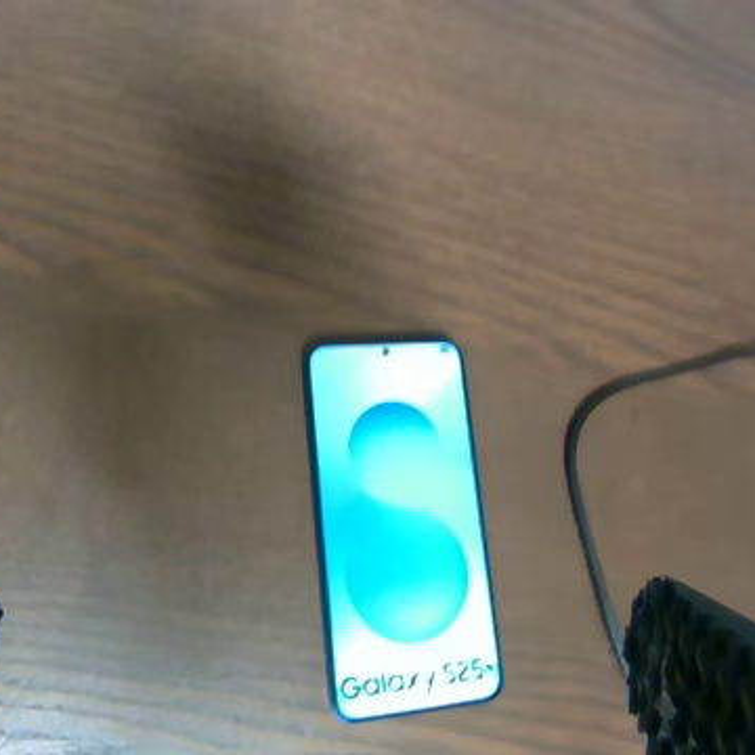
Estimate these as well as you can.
<question>How much further along its pointing direction must the tool tip go to reach the level of the phone? No need to be exact.</question>
<answer>About 15 centimeters</answer>
<question>State the lateral offset of the phone with respect to the gripper tips. No need to be exact.</question>
<answer>4 centimeters right</answer>
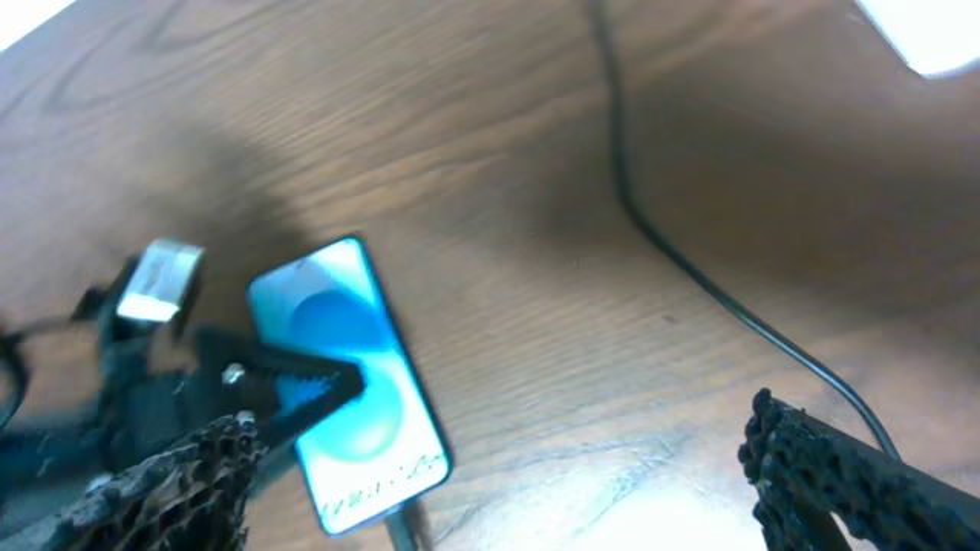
<question>How much further along its pointing direction must the tool tip go to reach the level of the phone at pixel (372, 452)? No need to be exact.</question>
<answer>About 14 centimeters</answer>
<question>State the lateral offset of the phone at pixel (372, 452) with respect to the gripper tips. No need to be exact.</question>
<answer>6 centimeters left</answer>
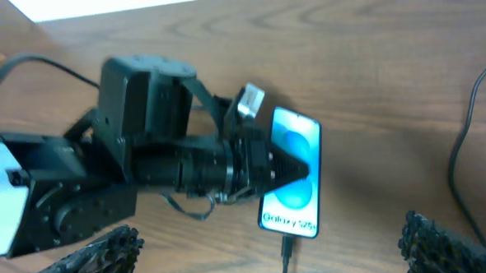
<question>How much further along its pointing direction must the tool tip go to reach the level of the phone? No need to be exact.</question>
<answer>About 17 centimeters</answer>
<question>State the lateral offset of the phone with respect to the gripper tips. No need to be exact.</question>
<answer>3 centimeters right</answer>
